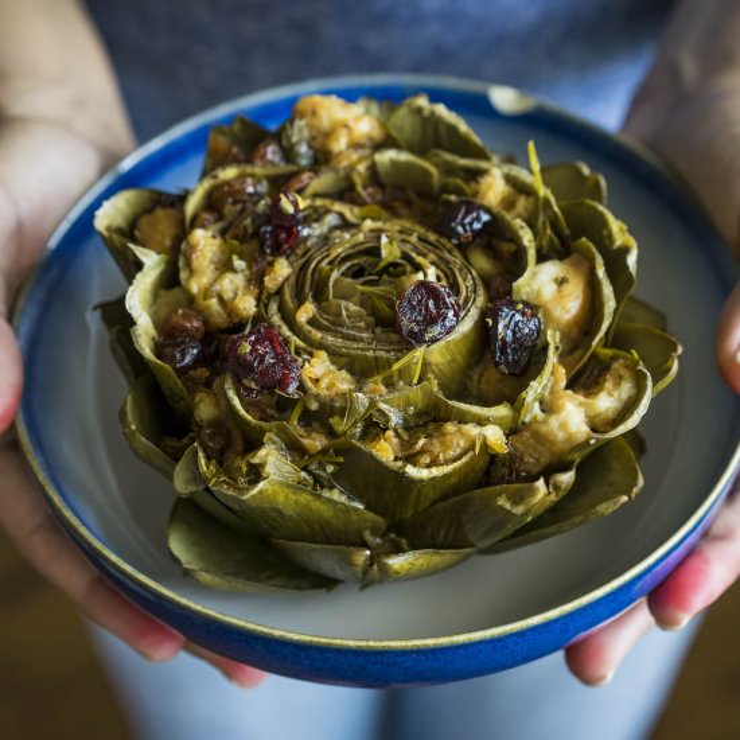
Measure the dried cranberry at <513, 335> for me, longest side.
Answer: 0.018 m
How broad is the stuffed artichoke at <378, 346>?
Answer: 0.139 m
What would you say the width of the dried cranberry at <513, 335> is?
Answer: 0.012 m
